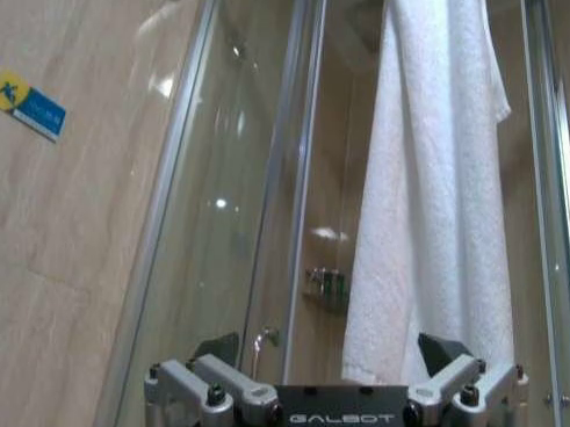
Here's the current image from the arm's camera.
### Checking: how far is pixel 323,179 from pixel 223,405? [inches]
approximately 58.3 in

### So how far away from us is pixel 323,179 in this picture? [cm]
approximately 158.5 cm

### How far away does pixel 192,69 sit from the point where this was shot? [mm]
approximately 1111 mm

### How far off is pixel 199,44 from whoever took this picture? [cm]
approximately 113.7 cm

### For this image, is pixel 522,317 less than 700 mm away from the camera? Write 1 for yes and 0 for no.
0

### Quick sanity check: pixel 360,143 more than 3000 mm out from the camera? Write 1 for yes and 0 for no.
0

